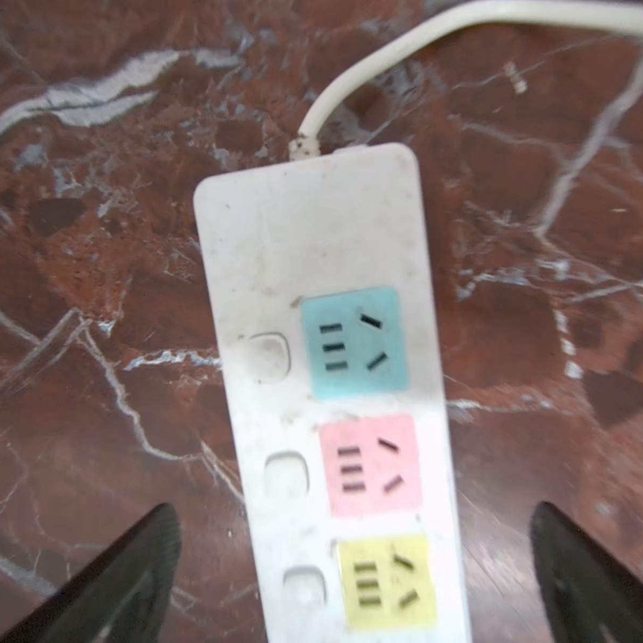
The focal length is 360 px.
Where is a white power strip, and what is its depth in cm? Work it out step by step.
Location: (321, 233)
Opposite edges: (230, 416), (444, 391)
Size in the image = sqrt((444 - 230)**2 + (416 - 391)**2) = 215 px
Real size ~ 7.7 cm
Distance from the camera = focal length * real size / size in the image = 360 * 7.7 / 215 = 12.9 cm
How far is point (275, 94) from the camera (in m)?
0.149
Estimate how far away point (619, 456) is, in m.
0.152
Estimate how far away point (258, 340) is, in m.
0.128
